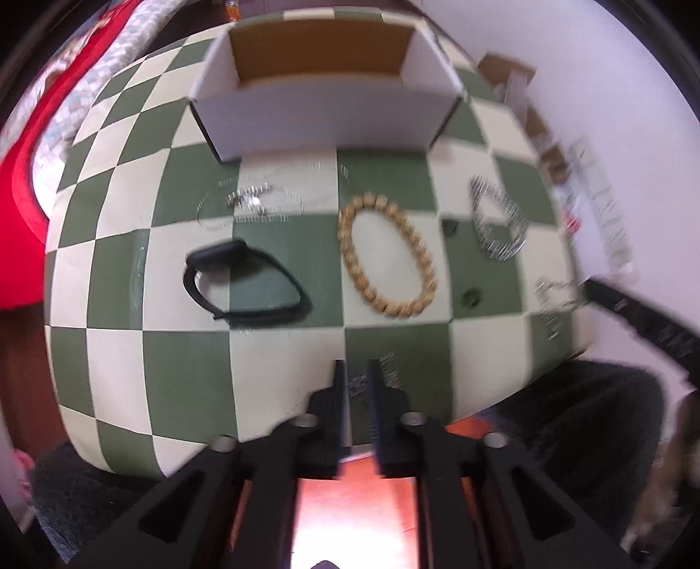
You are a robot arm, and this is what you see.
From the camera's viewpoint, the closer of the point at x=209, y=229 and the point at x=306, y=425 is the point at x=306, y=425.
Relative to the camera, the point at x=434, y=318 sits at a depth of 0.173 m.
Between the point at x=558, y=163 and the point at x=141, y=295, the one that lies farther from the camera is the point at x=558, y=163.
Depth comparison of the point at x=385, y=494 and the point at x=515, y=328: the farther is the point at x=385, y=494.
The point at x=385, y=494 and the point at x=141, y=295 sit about 0.677 m from each other.
